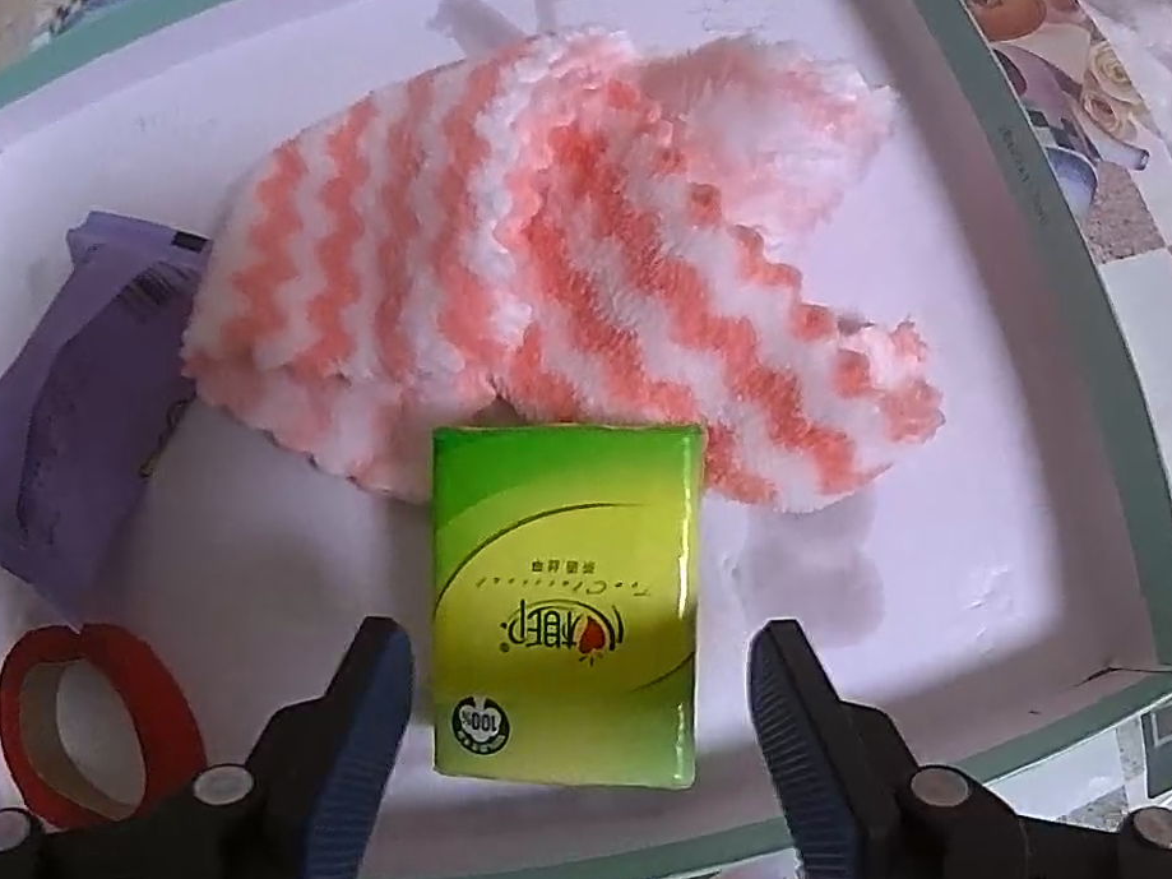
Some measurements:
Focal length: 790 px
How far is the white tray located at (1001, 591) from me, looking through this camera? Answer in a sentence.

Seen from the camera, the white tray located at (1001, 591) lies at a depth of 15.1 cm.

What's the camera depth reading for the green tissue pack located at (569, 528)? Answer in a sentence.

From the lens, the green tissue pack located at (569, 528) is about 13.1 cm away.

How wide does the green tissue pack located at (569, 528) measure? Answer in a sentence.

For the green tissue pack located at (569, 528), the width is 4.5 cm.

